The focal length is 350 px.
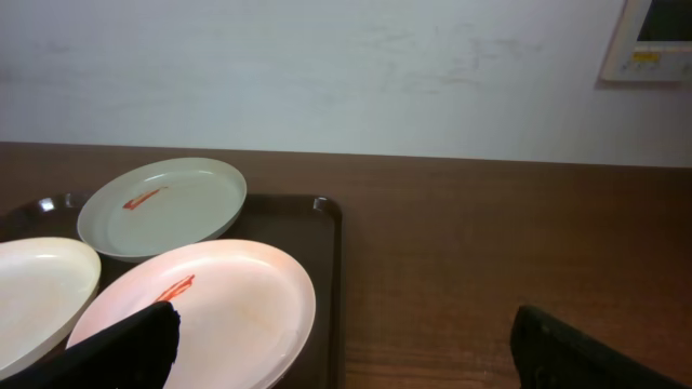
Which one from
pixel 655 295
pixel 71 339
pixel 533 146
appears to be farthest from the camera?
pixel 533 146

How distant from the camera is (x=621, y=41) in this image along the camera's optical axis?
50.1 cm

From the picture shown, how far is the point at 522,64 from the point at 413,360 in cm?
46.8

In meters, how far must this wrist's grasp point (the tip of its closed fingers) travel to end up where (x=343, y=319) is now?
0.22

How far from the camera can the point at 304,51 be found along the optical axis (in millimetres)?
542

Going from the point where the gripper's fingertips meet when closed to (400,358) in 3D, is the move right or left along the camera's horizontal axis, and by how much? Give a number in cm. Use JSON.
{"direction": "right", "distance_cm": 4.5}

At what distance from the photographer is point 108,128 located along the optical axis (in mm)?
638

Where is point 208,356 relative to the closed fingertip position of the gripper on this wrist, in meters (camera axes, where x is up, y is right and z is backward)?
(-0.091, -0.104, -0.175)

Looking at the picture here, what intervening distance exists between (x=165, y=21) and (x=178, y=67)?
0.07 m

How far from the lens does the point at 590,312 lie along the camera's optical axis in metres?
0.31

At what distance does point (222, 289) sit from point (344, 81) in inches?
14.65

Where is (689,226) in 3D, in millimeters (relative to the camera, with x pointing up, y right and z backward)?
(-41, 432, -434)

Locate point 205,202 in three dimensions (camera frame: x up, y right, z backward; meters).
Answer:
(-0.012, -0.173, -0.444)

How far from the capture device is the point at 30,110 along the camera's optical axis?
635 millimetres

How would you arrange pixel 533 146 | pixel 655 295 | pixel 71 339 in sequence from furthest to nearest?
pixel 533 146
pixel 655 295
pixel 71 339

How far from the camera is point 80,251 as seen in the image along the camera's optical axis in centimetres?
35.3

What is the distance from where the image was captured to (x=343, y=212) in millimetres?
429

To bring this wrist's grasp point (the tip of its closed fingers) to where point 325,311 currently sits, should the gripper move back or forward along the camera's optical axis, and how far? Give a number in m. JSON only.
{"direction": "forward", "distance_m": 0.218}

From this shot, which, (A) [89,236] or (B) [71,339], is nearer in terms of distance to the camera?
(B) [71,339]

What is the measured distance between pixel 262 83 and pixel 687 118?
2.219ft

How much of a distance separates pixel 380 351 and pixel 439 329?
57 millimetres

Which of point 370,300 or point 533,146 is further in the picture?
point 533,146

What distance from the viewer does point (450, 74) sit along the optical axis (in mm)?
542

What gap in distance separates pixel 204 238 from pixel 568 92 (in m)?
0.56

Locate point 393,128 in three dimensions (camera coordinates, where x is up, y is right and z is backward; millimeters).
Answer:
(110, 84, -591)

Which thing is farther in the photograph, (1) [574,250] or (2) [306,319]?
(1) [574,250]

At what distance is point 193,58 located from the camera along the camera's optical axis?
0.56 meters
